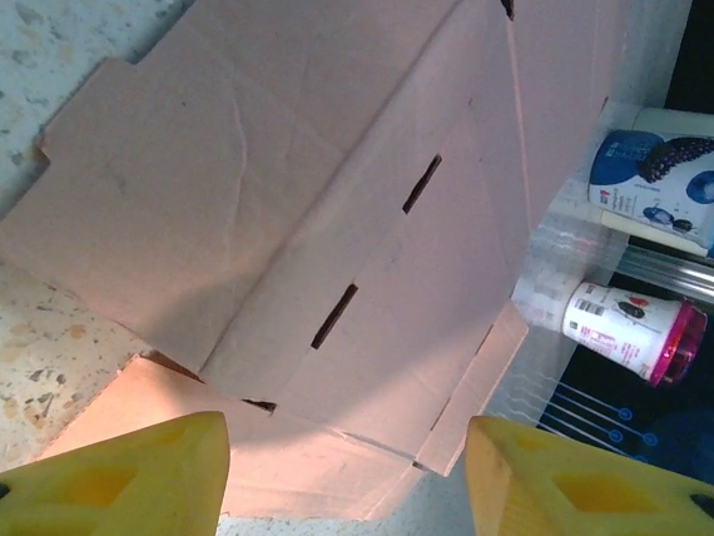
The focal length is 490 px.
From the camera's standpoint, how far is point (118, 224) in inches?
3.17

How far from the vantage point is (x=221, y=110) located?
0.086 meters

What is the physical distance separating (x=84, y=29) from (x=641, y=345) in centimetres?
51.0

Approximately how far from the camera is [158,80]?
3.20 inches

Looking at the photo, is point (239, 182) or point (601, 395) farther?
point (601, 395)

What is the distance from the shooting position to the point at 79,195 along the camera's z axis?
0.250ft

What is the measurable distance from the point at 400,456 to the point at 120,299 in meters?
0.170

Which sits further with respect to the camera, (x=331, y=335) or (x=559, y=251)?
(x=559, y=251)

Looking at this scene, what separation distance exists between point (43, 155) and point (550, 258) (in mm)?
361

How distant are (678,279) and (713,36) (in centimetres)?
39.1

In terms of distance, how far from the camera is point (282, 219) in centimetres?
9.3

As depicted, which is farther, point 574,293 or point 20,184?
point 574,293

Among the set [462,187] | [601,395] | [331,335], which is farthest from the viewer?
[601,395]

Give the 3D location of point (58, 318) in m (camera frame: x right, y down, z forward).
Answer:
(-0.052, 0.009, 0.083)

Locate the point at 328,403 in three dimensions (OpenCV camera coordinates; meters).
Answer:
(-0.008, 0.040, 0.145)

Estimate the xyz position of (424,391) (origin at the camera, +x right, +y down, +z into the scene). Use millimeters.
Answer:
(28, 52, 209)

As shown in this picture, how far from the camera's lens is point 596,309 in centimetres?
49.6

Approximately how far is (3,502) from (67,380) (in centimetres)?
3.2

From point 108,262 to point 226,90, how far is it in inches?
1.43

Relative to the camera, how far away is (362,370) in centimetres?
15.3

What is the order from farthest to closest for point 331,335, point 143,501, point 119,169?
point 331,335 → point 119,169 → point 143,501

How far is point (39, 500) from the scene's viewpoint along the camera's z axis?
6.0 cm

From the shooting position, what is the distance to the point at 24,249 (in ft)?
0.240
